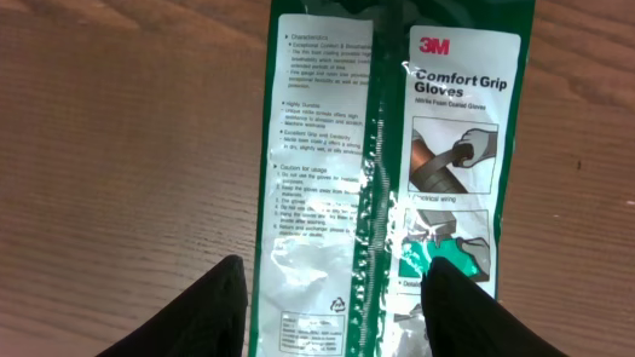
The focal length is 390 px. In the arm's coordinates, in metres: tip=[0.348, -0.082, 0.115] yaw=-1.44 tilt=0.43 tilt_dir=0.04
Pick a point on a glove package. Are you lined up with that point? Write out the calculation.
Glove package: at (403, 17)
Going straight down, the gripper lands at: (321, 198)
Offset right in the picture ~ 0.042 m
Offset up in the picture ~ 0.093 m
Picture right, in the arm's axes = (cos(yaw), sin(yaw)) = (cos(-1.44), sin(-1.44)) = (0.130, -0.991)
Picture up, in the arm's axes = (-sin(yaw), cos(yaw)) = (0.991, 0.130)
Move = offset right * picture right + offset up * picture up = 0.042 * (0.130, -0.991) + 0.093 * (0.991, 0.130) = (0.098, -0.030) m
Goal = tip + move = (0.348, -0.082) + (0.098, -0.030) = (0.446, -0.112) m
Length of the move = sqrt(0.098**2 + (-0.030)**2) = 0.102 m
Lined up (within 0.02 m)? 0.102 >= 0.02, so no
